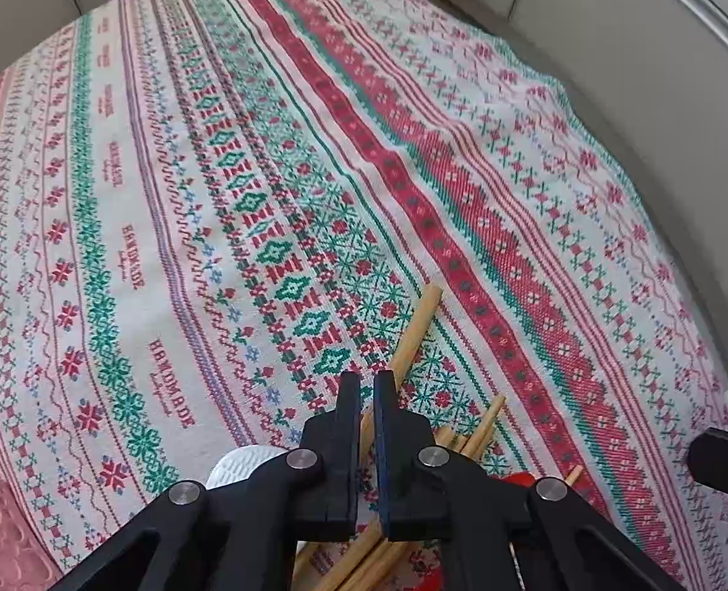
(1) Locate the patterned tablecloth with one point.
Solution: 192,178
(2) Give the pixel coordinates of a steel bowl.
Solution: There isn't a steel bowl in this view.
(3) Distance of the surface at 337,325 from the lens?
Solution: 15.9 cm, roughly.
